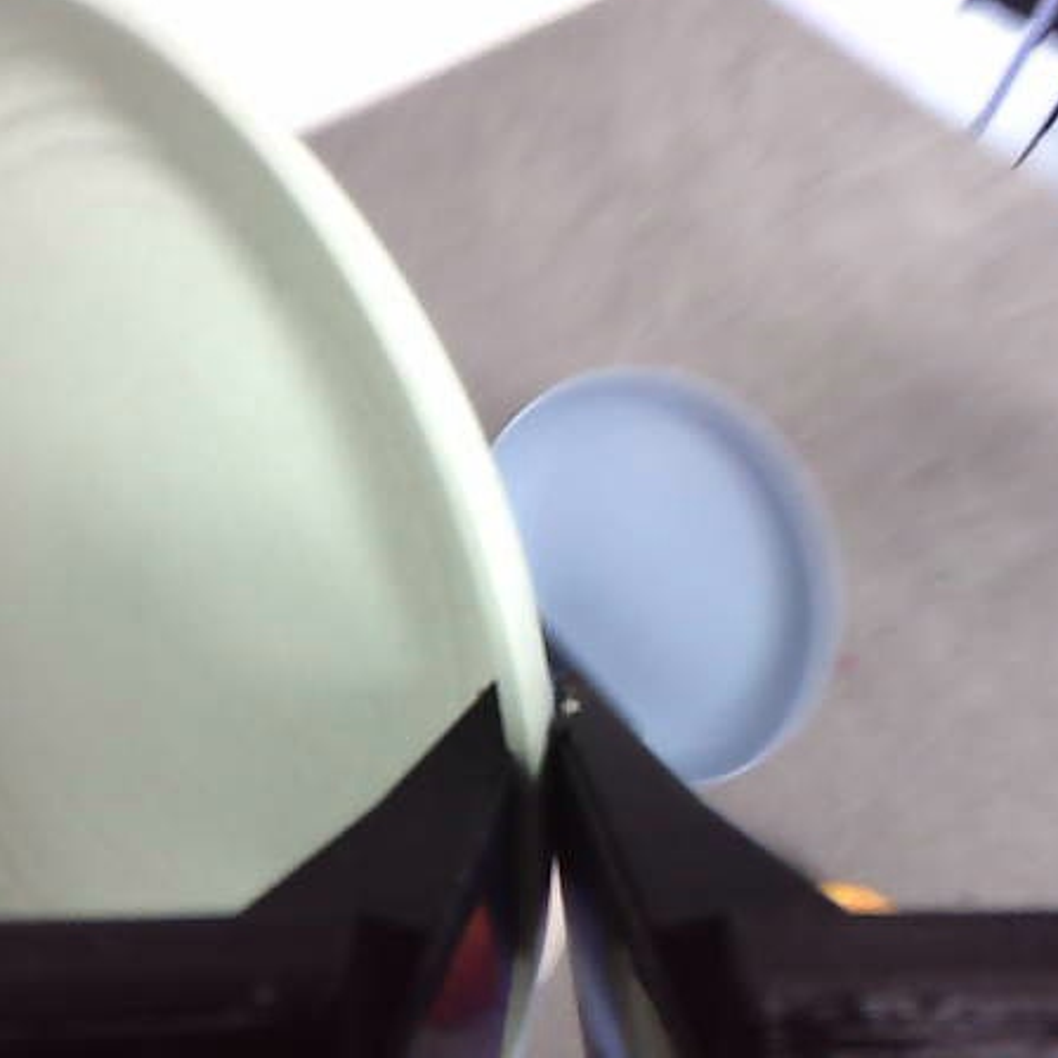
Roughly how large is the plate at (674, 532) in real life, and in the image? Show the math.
True size ≈ 18.9 cm
Opposite edges: (538, 397), (814, 705)
Size in pixels = √((814 − 538)² + (705 − 397)²) = 414 px
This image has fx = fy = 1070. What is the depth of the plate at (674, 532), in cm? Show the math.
Depth = focal length × true size ÷ size in pixels = 1070 × 18.9 ÷ 414 = 48.8 cm
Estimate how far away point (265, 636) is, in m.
0.161
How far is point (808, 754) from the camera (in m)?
0.579
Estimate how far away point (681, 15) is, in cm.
92.1
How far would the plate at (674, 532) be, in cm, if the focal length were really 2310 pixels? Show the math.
Depth = focal length × true size ÷ size in pixels = 2310 × 18.9 ÷ 414 = 105.5 cm
